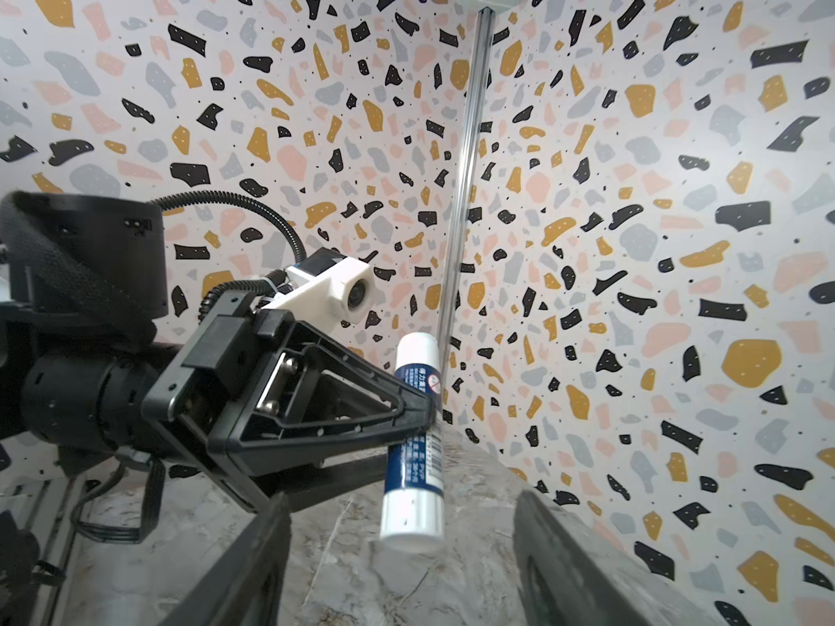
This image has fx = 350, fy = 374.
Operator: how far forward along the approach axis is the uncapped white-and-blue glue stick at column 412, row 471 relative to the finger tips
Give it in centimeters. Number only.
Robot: 3.7
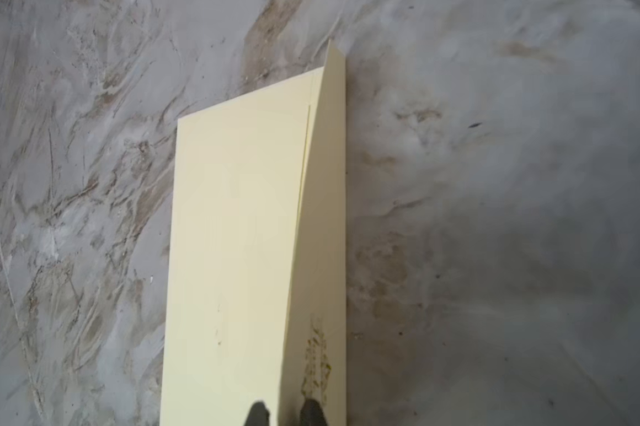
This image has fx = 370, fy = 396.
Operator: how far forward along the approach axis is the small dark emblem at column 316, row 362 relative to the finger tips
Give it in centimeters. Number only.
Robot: 1.8
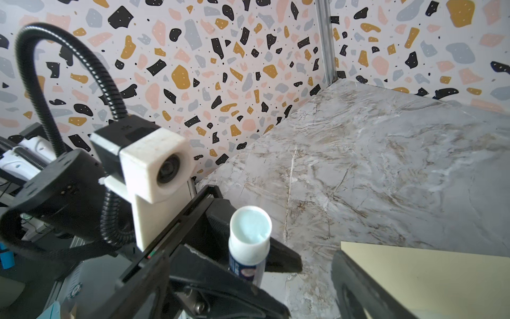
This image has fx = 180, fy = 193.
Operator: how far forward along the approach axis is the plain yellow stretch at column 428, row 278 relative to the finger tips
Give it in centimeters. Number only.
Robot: 10.5
